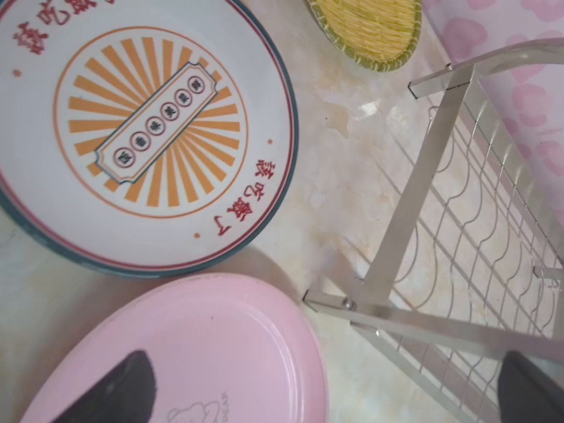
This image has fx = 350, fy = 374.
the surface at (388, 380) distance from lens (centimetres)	37
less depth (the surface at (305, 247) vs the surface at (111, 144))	surface at (111, 144)
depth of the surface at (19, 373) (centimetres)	22
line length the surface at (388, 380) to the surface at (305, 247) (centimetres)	16
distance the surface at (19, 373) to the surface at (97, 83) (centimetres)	16
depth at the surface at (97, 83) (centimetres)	23
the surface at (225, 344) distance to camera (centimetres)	28
